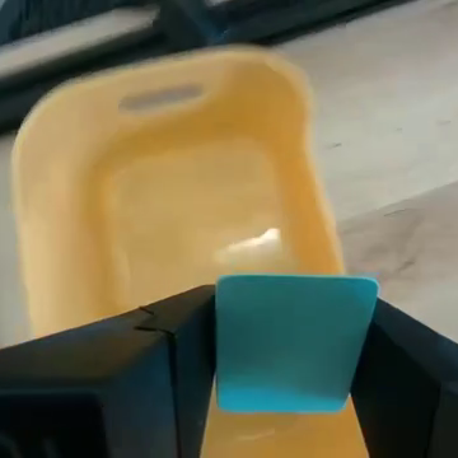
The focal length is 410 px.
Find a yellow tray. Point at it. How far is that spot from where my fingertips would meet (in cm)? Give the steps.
Where the fingertips would meet: at (276, 305), depth ≈ 11.0 cm
Yellow tray: at (167, 195), depth ≈ 19.0 cm
Ahead = object depth − fingertip depth = 19.0 − 11.0 = 8.0 cm
Right of the fingertips ≈ -4.3 cm
Down from the fingertips ≈ -3.7 cm
Total distance = √(ahead² + right² + down²) = √(8.0² + (-4.3)² + (-3.7)²) = 9.8 cm
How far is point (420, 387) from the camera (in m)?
0.064
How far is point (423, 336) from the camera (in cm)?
7.5
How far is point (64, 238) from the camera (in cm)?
15.7
